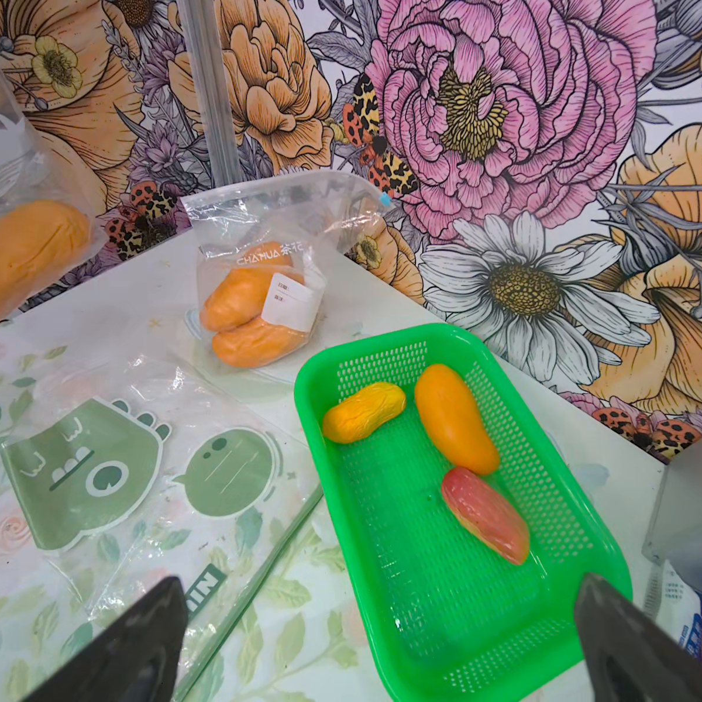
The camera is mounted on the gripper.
Relative to my gripper, is the green basket near (470, 620) on the left or the right?

right

How far ahead, along the approach direction, is the smaller yellow mango near (353, 420) from the gripper fingers?

0.358 m

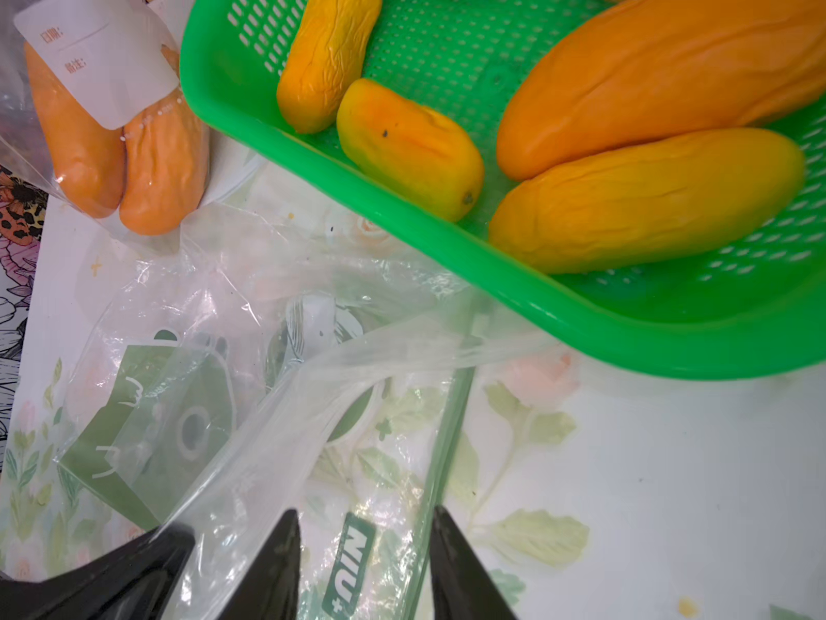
Relative to my gripper, is the green basket near (753, 308) on the left or the right?

right

How far ahead, along the approach direction, is the green basket near (753, 308) from the gripper fingers?

0.043 m

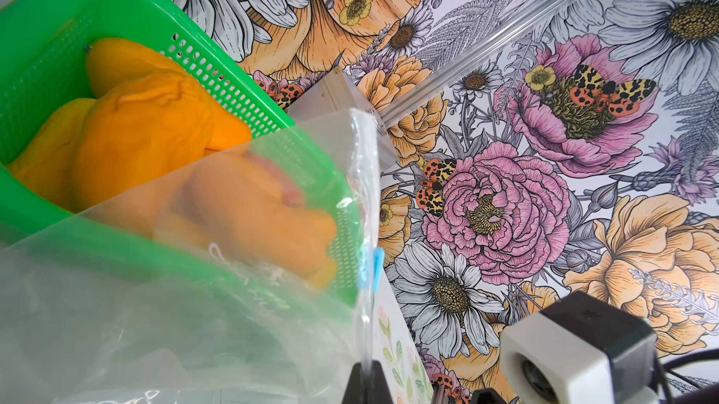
Relative to my gripper, is the green basket near (74, 22) on the left or the right?

left

How far ahead, along the approach direction, is the green basket near (74, 22) from the gripper fingers?

0.181 m

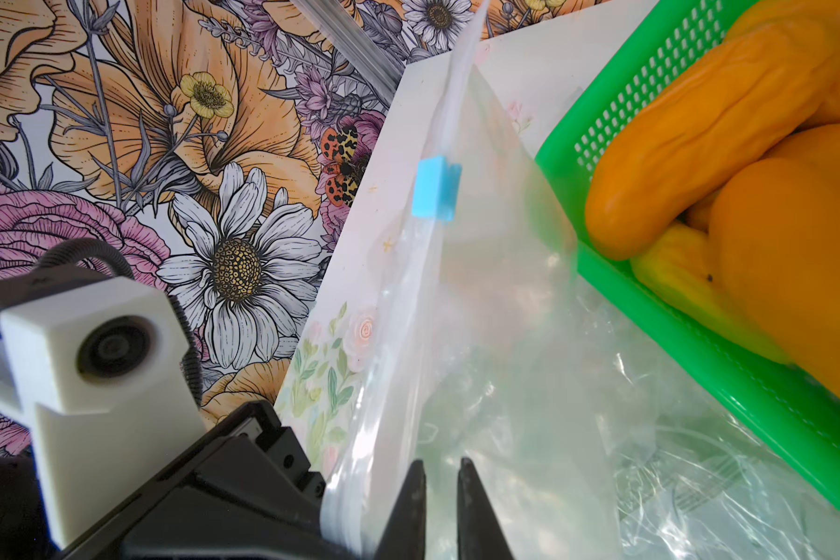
Relative to my gripper, is the green basket near (798, 424) on the left or the right?

right

How far ahead, along the approach direction, is the green basket near (798, 424) from the gripper fingers?

0.042 m

